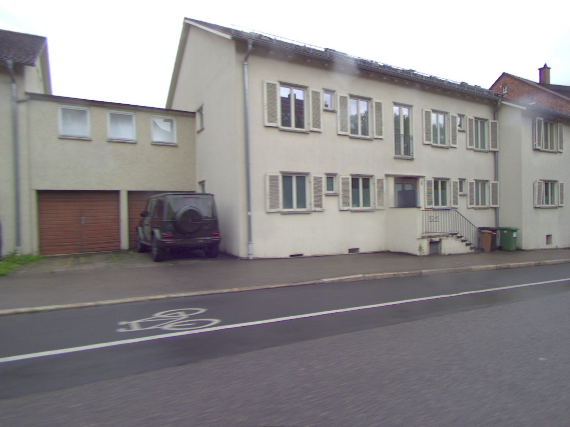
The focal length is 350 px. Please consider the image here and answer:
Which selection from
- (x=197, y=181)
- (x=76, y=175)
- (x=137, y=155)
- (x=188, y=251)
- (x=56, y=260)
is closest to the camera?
(x=56, y=260)

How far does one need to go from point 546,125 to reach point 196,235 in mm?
18477

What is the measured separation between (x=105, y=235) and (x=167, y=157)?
3759mm

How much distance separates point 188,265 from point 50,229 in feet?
20.1

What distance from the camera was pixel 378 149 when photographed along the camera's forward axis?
1378 cm

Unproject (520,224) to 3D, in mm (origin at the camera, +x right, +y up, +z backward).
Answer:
(11086, -497, -16838)

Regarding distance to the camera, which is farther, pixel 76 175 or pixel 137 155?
pixel 137 155

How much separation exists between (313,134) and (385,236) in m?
4.90

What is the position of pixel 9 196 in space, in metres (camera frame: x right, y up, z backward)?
(-9.16, 0.53, -11.40)

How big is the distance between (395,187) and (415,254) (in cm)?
269

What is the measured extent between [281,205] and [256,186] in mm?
1126

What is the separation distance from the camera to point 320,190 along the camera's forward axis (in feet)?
40.3

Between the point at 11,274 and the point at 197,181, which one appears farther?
the point at 197,181

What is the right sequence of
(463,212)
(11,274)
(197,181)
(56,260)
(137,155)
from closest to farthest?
(11,274), (56,260), (137,155), (197,181), (463,212)

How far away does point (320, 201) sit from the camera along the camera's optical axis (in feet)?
40.4

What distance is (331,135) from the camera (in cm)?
1262

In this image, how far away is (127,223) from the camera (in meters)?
13.6

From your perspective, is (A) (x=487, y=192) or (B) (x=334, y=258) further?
(A) (x=487, y=192)

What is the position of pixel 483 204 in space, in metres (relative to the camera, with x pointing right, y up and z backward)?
(9.71, 0.42, -17.38)

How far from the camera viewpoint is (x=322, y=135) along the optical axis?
1243cm

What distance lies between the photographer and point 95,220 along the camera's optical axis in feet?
42.5

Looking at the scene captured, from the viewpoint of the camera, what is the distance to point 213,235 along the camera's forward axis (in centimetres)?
1047

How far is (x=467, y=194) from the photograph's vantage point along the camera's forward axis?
655 inches
